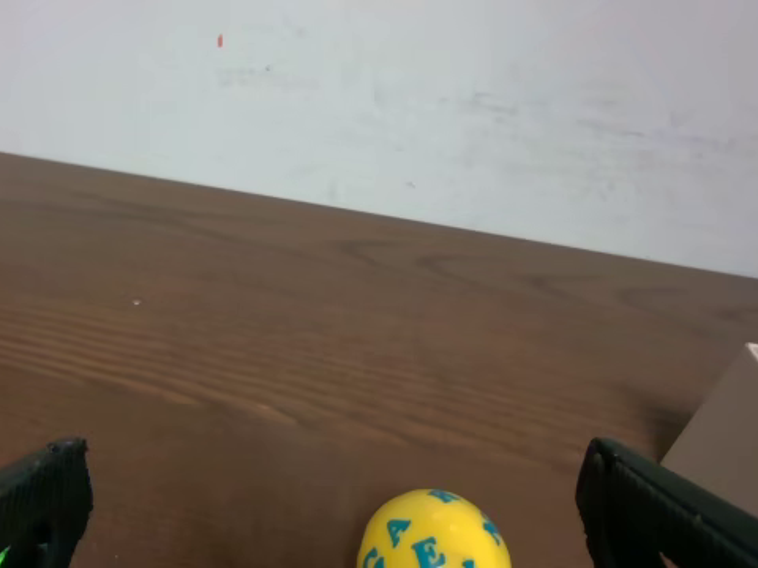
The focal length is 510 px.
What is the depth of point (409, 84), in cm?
53.2
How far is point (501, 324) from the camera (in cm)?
45.1
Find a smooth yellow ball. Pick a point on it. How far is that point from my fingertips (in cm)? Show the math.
Where the fingertips would meet: pixel (321, 466), depth: about 9.5 cm
Smooth yellow ball: pixel (430, 530), depth: about 20.3 cm
Ahead = object depth - fingertip depth = 20.3 - 9.5 = 10.8 cm
Right of the fingertips: about 4.2 cm
Down from the fingertips: about 6.4 cm
Distance = sqrt(ahead^2 + right^2 + down^2) = sqrt(10.8^2 + 4.2^2 + 6.4^2) = 13.2 cm
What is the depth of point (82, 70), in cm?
56.9
